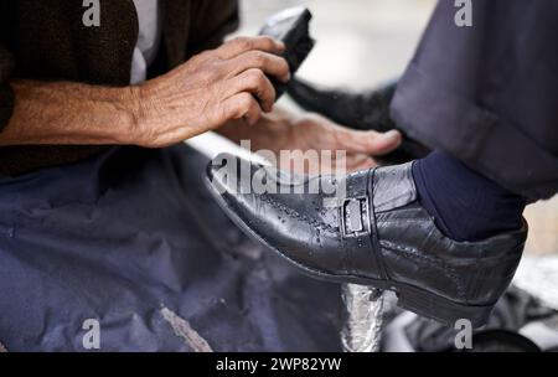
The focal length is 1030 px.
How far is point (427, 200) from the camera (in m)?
0.909
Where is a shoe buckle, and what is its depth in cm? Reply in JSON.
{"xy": [355, 217], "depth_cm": 92.8}
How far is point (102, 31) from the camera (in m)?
0.973
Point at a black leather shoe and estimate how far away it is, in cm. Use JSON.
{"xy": [368, 236], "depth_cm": 92.0}
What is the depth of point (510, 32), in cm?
81.3
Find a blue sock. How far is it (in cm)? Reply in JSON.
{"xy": [465, 200], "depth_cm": 88.4}
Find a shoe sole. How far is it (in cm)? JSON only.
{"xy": [401, 289], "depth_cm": 94.5}
